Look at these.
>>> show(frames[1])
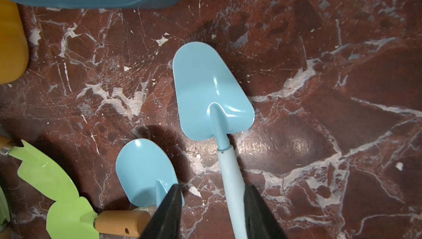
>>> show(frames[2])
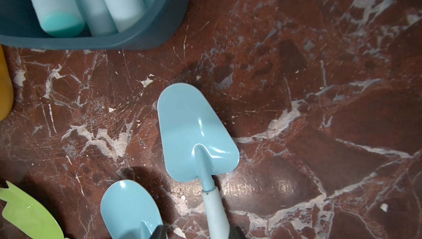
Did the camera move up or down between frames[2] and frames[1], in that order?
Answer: down
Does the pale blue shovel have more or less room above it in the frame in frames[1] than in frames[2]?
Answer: less
